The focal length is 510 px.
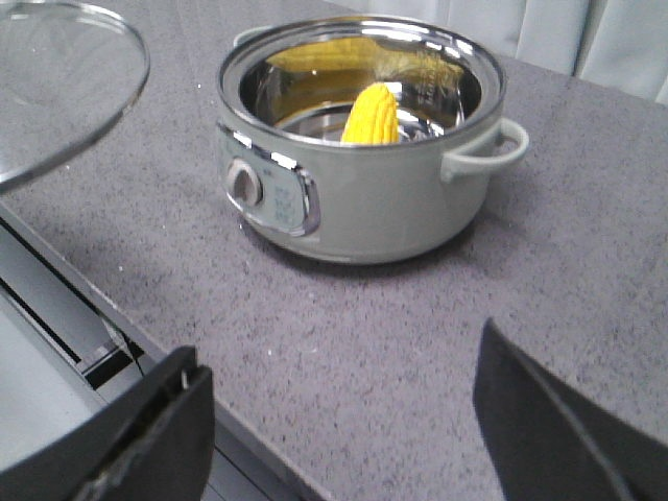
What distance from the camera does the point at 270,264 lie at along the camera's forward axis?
453 mm

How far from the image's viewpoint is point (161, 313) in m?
0.415

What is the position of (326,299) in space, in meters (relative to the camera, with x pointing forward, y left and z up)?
(0.423, 0.004, -0.050)

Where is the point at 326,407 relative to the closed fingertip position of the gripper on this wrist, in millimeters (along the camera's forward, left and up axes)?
(237, 6, -84)

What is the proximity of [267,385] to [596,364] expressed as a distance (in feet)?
0.783

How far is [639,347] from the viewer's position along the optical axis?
0.388 metres

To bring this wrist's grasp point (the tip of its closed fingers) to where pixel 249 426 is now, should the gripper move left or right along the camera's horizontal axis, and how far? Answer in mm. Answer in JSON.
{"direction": "left", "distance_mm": 57}

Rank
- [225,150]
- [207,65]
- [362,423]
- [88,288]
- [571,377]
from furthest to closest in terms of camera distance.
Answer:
[207,65] > [88,288] > [225,150] > [571,377] > [362,423]

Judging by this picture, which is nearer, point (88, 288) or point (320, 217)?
point (320, 217)

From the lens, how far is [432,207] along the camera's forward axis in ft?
1.289

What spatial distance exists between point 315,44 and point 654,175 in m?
0.377

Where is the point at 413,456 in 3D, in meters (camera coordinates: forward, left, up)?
(0.329, -0.053, -0.139)

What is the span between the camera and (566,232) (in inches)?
18.95

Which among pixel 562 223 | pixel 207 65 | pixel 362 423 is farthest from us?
pixel 207 65

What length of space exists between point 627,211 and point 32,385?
1.279m

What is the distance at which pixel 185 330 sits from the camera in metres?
0.403

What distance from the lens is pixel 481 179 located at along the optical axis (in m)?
0.413

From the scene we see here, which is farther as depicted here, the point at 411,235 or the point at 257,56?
the point at 257,56

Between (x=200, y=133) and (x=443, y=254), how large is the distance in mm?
327

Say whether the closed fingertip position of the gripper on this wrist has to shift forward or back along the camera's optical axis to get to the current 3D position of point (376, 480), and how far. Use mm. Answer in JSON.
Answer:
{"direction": "forward", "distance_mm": 202}

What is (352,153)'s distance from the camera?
347 mm

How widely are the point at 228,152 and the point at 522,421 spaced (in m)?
0.352

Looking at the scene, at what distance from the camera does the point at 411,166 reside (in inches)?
14.11

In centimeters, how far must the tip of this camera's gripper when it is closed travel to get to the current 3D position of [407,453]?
24.3

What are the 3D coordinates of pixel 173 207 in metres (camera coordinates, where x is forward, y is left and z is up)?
(0.512, 0.156, 0.031)

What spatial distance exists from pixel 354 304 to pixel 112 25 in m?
0.273

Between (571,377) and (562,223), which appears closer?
(571,377)
